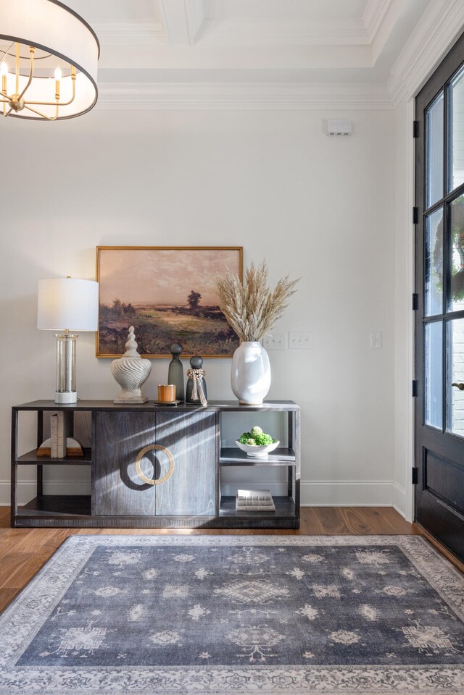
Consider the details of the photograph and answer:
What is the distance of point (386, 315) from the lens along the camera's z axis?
334 cm

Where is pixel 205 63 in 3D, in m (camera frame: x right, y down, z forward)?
(-0.16, -1.77, 3.11)

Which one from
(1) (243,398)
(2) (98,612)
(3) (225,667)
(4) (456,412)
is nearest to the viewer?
(3) (225,667)

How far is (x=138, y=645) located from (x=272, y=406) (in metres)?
1.46

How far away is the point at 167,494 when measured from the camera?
2854 millimetres

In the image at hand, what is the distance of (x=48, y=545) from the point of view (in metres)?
2.62

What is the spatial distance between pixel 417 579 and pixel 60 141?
3.29 m

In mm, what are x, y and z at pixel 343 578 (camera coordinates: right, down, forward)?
(494, 1024, 2221)

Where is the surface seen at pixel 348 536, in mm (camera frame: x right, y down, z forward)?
(637, 1033, 2740)

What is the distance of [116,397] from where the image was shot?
3.30m

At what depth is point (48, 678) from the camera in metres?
1.55

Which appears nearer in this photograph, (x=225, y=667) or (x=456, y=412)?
(x=225, y=667)

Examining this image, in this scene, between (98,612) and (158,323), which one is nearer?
(98,612)

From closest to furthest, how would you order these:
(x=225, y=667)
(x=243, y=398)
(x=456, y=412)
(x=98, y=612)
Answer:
(x=225, y=667) < (x=98, y=612) < (x=456, y=412) < (x=243, y=398)

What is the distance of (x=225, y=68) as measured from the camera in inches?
122

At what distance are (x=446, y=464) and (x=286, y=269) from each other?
5.04 feet

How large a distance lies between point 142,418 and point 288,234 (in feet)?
5.01

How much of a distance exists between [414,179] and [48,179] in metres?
2.34

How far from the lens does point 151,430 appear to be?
2.86 meters

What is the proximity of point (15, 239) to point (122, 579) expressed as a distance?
7.45ft

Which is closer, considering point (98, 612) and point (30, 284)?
point (98, 612)

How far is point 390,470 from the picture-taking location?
3318 millimetres

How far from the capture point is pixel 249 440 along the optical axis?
2936 mm
